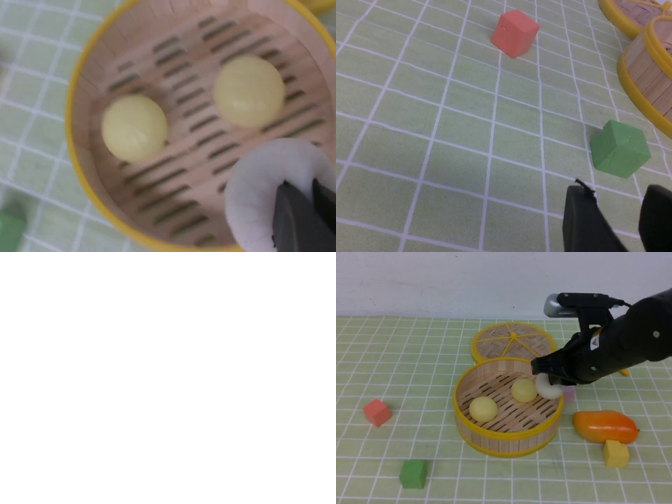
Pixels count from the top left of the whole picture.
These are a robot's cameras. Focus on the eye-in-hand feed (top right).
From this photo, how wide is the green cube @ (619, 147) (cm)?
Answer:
Just about 5.4 cm.
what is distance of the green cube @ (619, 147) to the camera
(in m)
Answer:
Estimated at 0.271 m.
